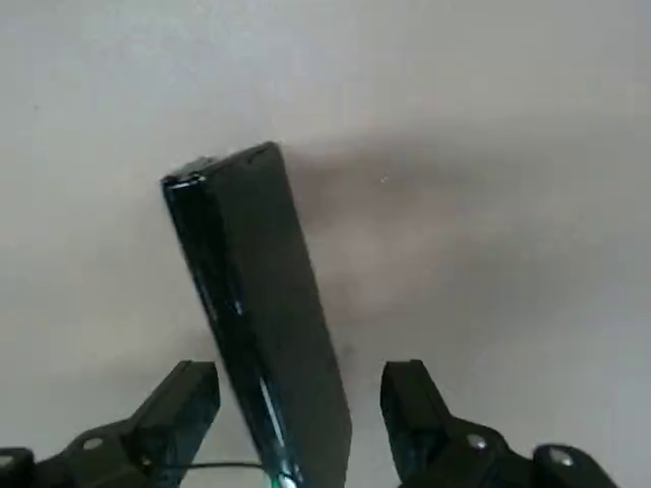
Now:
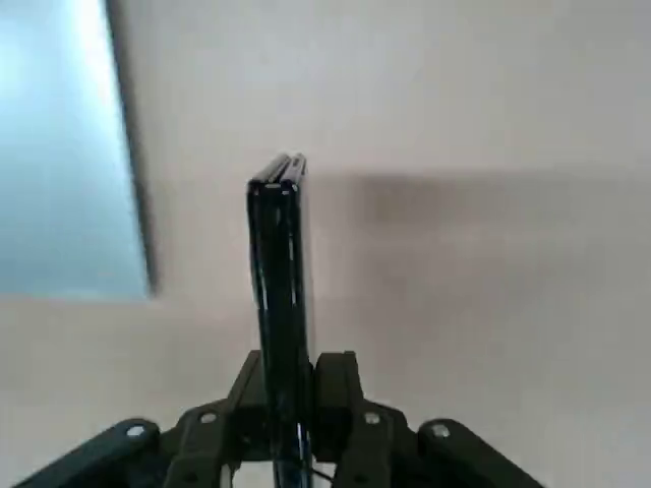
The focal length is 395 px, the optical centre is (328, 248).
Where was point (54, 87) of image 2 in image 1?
out of view
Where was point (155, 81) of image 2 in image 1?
out of view
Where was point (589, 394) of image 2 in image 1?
[458, 238]
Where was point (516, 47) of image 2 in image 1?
out of view
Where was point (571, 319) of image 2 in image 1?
[387, 118]
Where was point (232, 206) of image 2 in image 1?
out of view
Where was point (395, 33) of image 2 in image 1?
out of view
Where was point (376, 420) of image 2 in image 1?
on the gripper
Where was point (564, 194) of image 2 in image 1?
out of view
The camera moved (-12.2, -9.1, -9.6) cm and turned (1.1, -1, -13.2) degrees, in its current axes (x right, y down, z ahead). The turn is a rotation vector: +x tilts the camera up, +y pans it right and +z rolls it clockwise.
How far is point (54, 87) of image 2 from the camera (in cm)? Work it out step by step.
Same point in image 1: out of view, so can't triangulate
Depth ≈ 23.1 cm
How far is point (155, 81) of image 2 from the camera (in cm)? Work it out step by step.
Same point in image 1: out of view, so can't triangulate
Depth ≈ 23.2 cm
